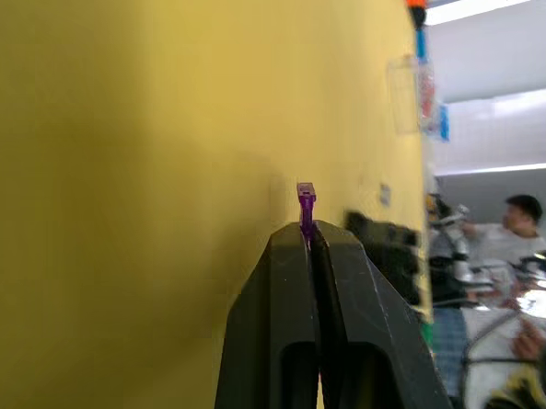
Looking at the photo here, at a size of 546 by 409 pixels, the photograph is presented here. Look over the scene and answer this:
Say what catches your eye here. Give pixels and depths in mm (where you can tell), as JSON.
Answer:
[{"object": "small purple fuse", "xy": [307, 195], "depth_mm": 94}, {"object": "clear cover", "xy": [406, 95]}]

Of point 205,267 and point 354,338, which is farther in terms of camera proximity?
point 205,267

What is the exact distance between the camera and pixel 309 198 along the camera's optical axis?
0.094 metres

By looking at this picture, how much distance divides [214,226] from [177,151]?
0.021 m

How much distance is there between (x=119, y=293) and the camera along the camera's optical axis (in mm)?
70

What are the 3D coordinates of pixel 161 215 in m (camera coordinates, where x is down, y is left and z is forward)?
(0.002, 0.024, 0.079)

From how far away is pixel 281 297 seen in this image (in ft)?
0.211

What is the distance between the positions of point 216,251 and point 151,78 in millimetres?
43

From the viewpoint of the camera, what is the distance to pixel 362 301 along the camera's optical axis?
0.064 metres

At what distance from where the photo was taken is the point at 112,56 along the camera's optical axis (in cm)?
7.1

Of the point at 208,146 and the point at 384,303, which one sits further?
the point at 208,146

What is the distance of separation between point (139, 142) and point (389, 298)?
59 mm

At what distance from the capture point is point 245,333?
6.2 cm

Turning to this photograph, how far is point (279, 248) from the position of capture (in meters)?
0.076

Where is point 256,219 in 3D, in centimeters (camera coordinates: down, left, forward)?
(0.4, 0.5, 10.8)

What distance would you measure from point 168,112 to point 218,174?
0.021 m

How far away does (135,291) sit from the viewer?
0.072 meters
